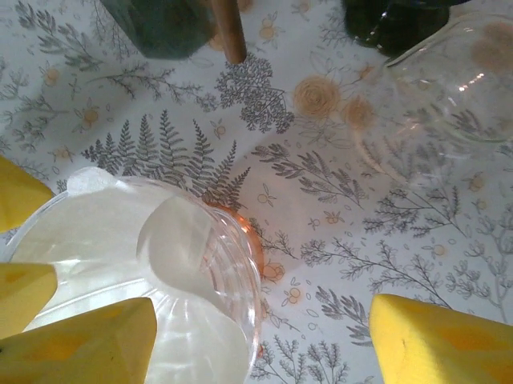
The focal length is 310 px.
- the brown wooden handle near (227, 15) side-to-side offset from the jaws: left by 2cm
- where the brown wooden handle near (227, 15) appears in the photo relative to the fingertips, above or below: above
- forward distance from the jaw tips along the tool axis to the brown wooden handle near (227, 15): 18cm
